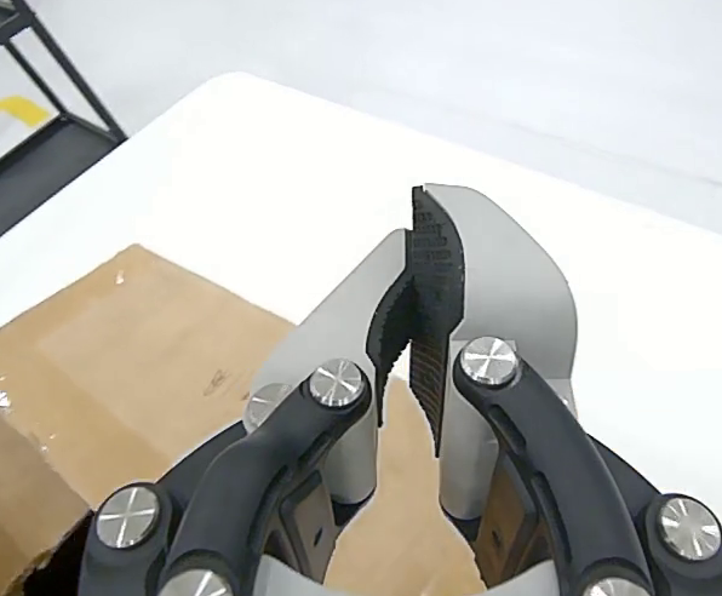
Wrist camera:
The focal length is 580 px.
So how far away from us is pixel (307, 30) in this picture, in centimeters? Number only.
206.9
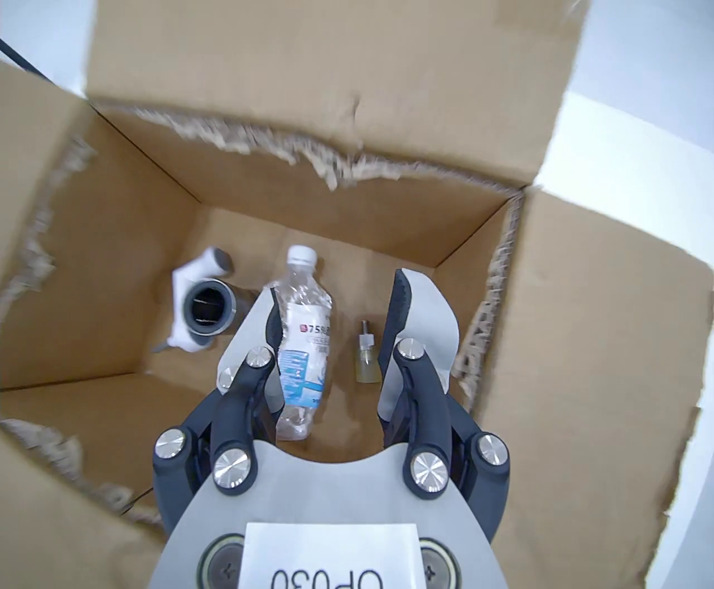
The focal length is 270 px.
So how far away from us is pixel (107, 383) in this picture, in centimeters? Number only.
25.8
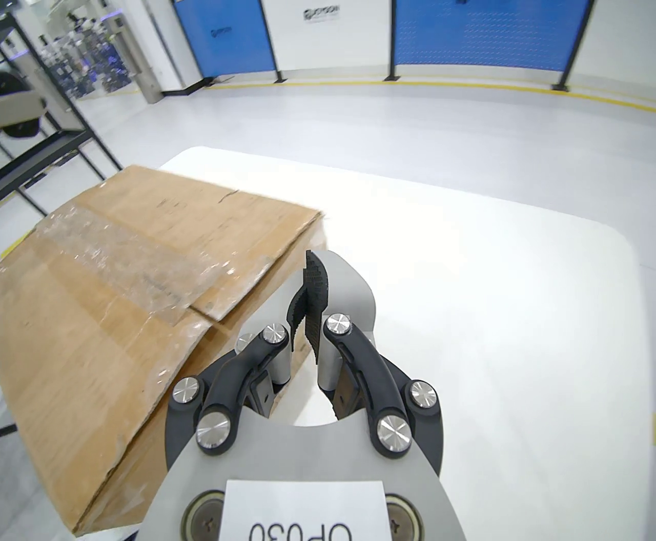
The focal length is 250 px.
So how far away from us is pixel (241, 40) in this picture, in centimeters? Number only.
274.7
